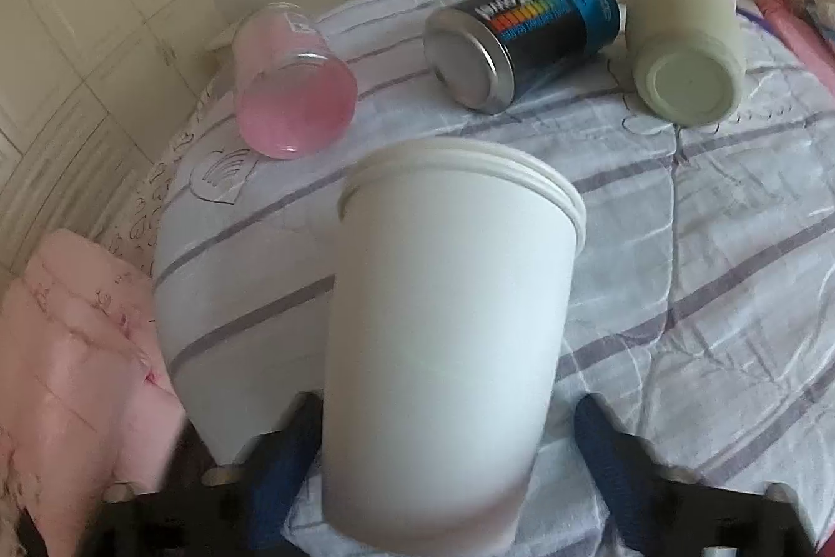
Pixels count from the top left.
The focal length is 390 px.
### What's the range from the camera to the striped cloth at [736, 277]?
around 121 mm

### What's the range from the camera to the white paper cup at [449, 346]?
around 79 mm

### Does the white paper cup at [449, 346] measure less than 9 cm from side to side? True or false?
true

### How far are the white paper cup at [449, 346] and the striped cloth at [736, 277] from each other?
around 123 mm

